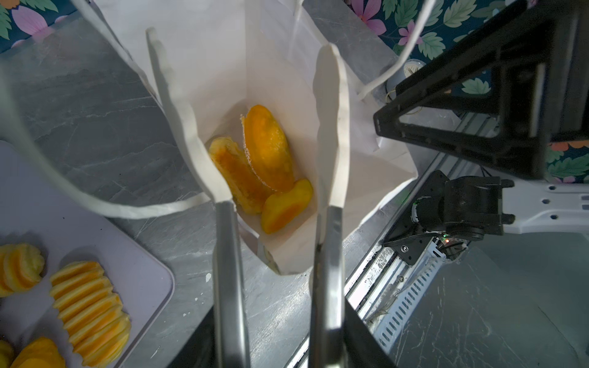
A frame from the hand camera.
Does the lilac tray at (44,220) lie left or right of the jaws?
Pretty sure it's left.
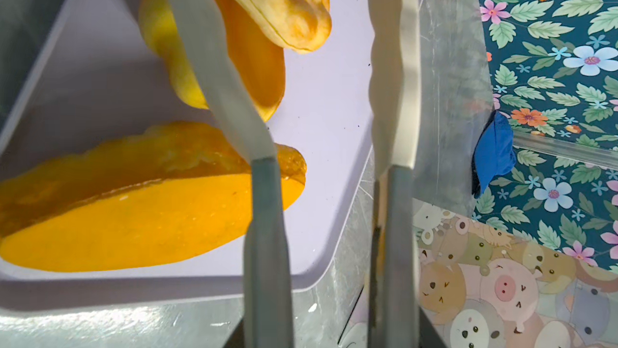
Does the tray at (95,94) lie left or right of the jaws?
Pretty sure it's left.
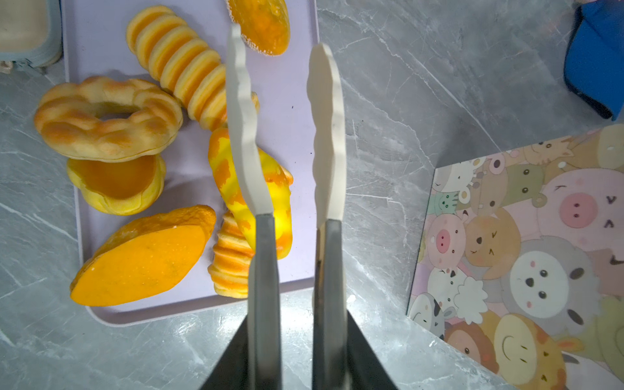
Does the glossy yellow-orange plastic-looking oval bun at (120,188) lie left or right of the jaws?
Pretty sure it's left.
